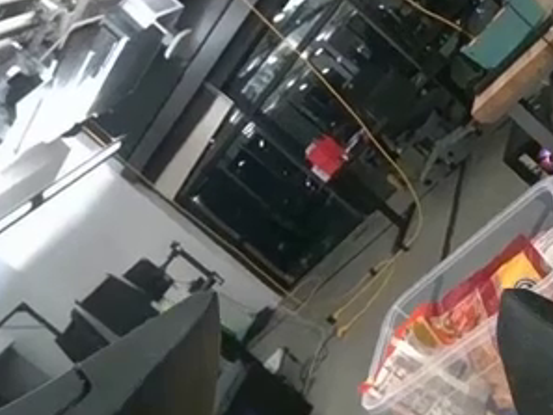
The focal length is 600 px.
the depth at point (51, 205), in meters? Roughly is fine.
4.8
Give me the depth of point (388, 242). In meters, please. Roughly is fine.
4.8
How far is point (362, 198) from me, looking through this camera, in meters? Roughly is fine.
4.9
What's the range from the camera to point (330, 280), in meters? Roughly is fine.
5.4
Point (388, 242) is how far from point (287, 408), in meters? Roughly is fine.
1.7
